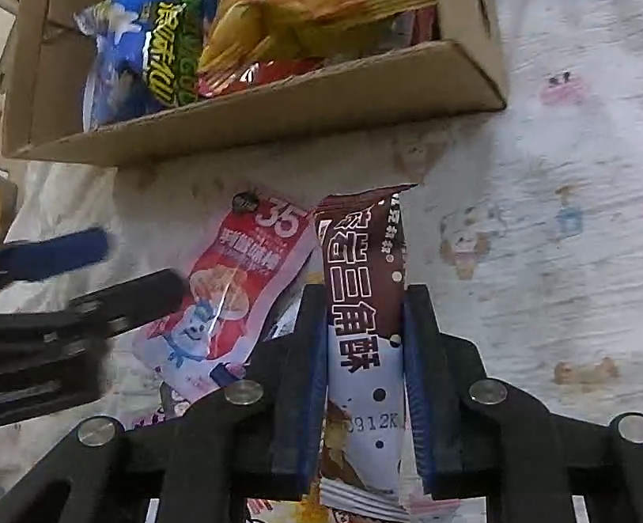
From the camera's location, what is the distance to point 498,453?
6.6 cm

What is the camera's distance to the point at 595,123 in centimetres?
16.5

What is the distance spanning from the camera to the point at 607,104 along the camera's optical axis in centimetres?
16.3

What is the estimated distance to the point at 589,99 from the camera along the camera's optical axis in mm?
168

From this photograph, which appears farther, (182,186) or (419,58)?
(182,186)

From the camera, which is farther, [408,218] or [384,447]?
[408,218]

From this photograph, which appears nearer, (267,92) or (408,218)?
(267,92)

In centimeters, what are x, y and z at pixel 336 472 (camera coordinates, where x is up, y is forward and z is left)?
(-5.0, 10.7, -0.3)

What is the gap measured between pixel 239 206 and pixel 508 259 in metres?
0.136

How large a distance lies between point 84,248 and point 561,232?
0.223 metres

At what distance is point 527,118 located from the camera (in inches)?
7.18

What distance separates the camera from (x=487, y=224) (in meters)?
0.183

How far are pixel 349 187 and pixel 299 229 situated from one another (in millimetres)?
32

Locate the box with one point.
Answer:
(259, 126)

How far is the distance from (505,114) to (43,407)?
205 millimetres

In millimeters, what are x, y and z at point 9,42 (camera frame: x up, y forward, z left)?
(1124, 2135, 1800)

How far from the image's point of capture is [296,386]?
0.083 meters

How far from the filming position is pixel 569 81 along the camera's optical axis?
17.5 cm
